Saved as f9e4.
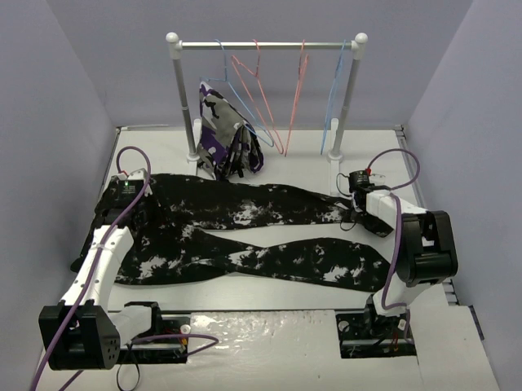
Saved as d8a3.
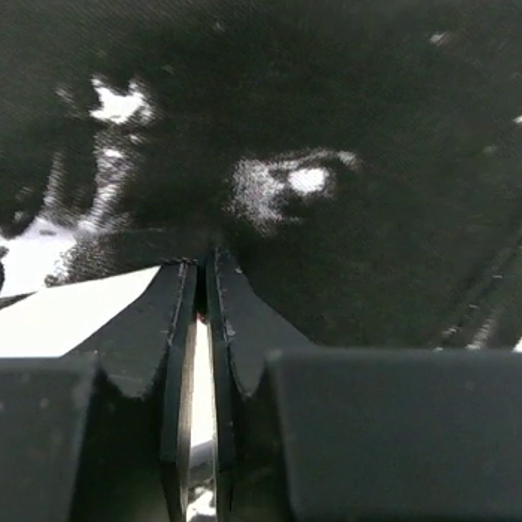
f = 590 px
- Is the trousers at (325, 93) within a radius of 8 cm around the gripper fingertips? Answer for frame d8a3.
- yes
